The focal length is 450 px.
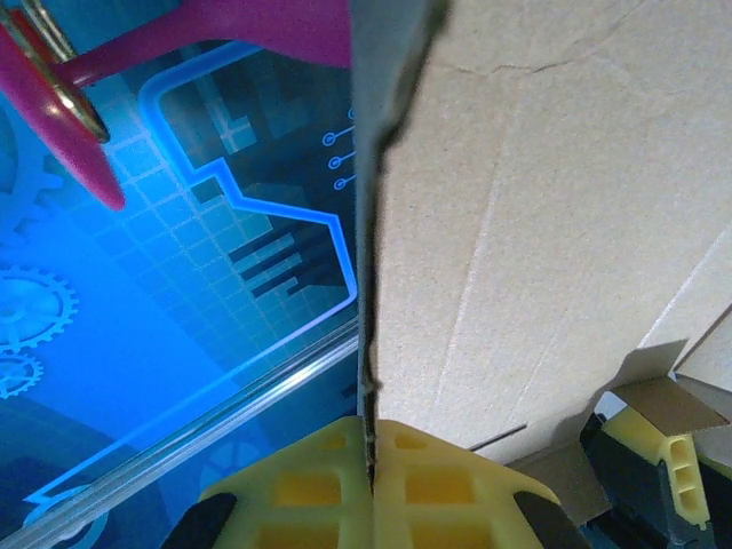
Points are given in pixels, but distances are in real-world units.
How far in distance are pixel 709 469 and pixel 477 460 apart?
259 mm

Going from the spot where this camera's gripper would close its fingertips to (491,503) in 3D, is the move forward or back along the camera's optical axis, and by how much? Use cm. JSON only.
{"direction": "back", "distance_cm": 3.3}

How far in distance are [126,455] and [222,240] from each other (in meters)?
0.451

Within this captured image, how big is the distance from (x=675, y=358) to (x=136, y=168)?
45.8 cm

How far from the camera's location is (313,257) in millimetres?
665

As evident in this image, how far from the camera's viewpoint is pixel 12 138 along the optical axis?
1.178 ft

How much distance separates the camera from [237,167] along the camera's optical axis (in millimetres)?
490

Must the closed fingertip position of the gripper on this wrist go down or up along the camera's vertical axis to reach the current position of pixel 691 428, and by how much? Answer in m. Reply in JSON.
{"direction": "down", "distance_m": 0.037}

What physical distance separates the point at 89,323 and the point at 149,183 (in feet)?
0.648

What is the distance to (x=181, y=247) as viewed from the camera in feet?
1.716

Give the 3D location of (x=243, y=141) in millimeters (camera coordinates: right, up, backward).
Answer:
(-132, 146, -472)

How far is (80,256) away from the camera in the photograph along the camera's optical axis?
46.1cm

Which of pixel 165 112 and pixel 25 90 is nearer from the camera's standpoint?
pixel 25 90

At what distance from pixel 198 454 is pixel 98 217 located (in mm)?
492

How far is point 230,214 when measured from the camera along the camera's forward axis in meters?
0.529

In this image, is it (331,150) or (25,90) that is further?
(331,150)

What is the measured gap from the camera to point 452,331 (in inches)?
5.05

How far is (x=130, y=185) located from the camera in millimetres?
440

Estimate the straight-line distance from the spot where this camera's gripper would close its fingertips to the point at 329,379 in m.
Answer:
0.747

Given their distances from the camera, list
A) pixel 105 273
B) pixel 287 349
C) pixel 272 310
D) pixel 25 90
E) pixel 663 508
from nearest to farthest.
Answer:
pixel 25 90 < pixel 663 508 < pixel 105 273 < pixel 272 310 < pixel 287 349

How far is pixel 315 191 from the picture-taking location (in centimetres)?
57.7

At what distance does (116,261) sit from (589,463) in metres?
0.482

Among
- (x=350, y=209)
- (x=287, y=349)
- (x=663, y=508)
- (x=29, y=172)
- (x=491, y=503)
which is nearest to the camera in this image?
(x=491, y=503)

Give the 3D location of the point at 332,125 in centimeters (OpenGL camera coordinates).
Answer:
(-4.1, 17.9, -51.9)

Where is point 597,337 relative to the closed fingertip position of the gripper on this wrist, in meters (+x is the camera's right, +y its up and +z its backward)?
(0.090, 0.011, -0.083)

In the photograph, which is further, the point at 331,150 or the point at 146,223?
the point at 331,150

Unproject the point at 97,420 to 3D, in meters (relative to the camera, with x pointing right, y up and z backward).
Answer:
(-0.392, -0.205, -0.644)
